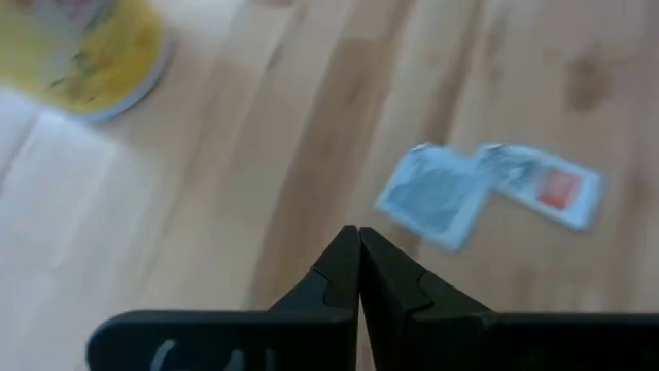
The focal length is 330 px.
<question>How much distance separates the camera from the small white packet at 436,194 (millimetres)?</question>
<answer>186 mm</answer>
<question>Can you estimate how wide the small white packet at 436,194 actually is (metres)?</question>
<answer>0.050 m</answer>
